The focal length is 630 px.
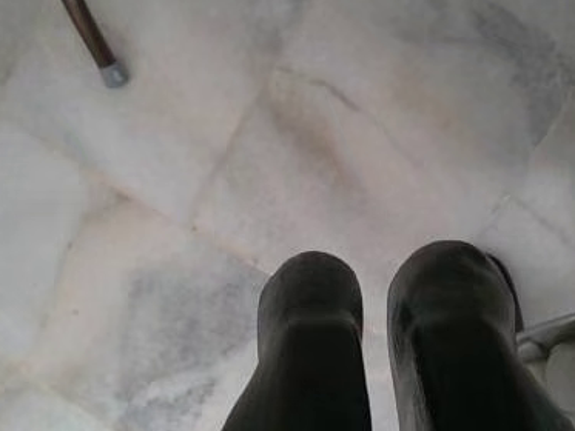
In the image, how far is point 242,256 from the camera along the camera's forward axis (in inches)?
25.28

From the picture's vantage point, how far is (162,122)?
0.664 metres

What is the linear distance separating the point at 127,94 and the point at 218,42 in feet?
0.359

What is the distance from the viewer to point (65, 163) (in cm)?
69.0

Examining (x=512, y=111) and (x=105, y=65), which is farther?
(x=105, y=65)

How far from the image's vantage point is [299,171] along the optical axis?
24.71 inches

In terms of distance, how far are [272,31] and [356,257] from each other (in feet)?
0.795

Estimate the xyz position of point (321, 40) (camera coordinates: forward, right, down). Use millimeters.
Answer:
(633, 34, -172)

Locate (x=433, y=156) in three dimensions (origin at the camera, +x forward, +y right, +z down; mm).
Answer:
(599, 140, -56)

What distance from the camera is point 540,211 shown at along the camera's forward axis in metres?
0.574

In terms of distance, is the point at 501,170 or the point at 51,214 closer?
the point at 501,170

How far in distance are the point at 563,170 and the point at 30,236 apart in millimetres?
553

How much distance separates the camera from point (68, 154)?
689mm

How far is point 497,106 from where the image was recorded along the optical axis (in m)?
0.588

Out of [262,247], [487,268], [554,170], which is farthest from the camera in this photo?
[262,247]

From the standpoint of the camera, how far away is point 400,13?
61.4 centimetres

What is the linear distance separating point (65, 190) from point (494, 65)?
17.96 inches

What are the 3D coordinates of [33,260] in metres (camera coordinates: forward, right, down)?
(0.701, -0.275, 0.051)

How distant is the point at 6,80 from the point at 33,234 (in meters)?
0.169

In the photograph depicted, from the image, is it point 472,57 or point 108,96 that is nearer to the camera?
point 472,57

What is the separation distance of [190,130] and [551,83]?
0.353 meters

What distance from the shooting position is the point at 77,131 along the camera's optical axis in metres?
0.687

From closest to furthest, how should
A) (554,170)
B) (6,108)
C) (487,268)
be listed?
(487,268) < (554,170) < (6,108)
